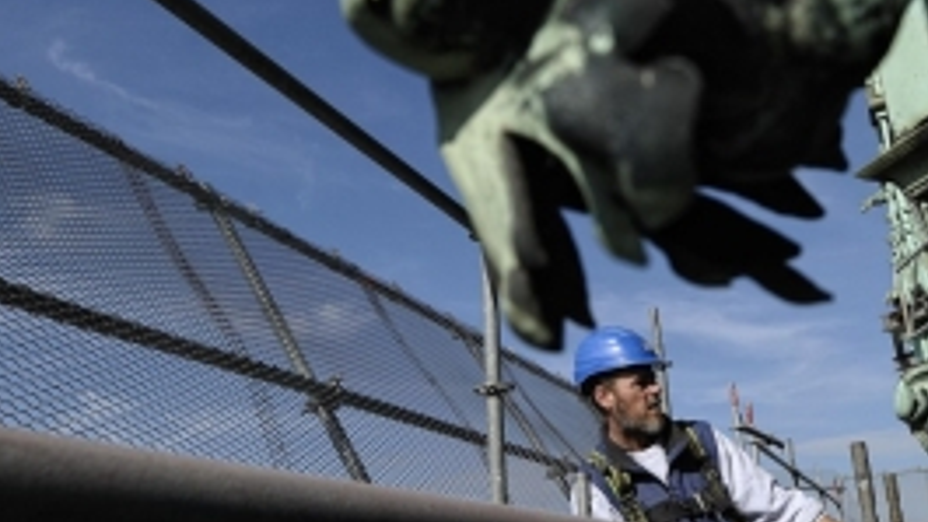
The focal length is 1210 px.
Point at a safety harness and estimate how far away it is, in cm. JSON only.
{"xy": [670, 520], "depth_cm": 305.3}
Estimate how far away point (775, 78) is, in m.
0.960
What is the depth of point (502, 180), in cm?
98.2
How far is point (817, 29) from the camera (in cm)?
94.7
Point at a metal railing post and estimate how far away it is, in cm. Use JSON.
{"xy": [292, 348], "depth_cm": 357.5}
